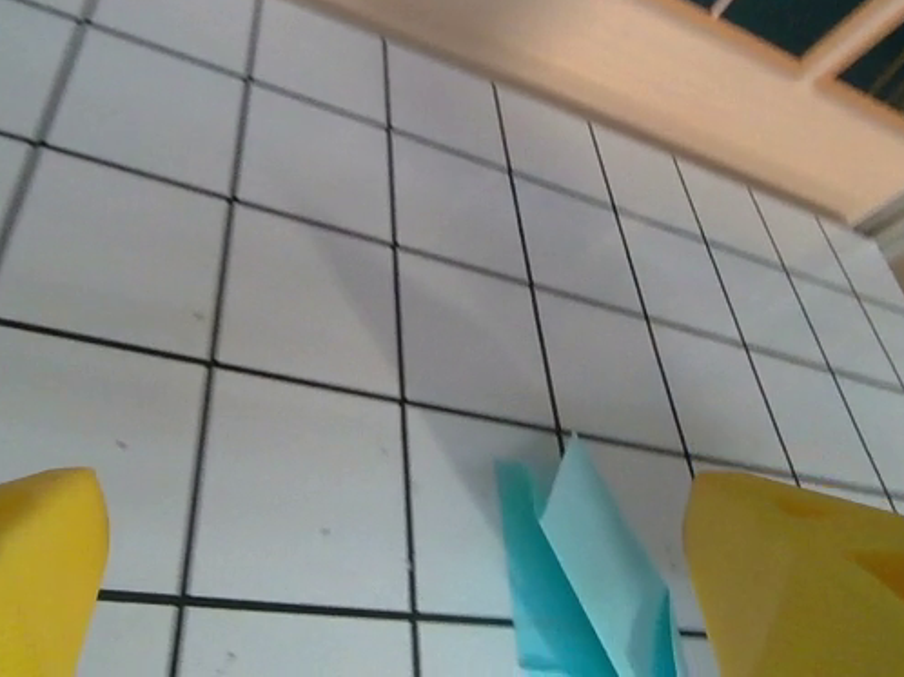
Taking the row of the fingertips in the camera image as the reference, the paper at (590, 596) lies below it.
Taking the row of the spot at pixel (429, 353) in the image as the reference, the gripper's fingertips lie below it.
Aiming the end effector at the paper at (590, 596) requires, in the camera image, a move down.
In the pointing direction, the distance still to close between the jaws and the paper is 6.2 inches.
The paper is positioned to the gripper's right.
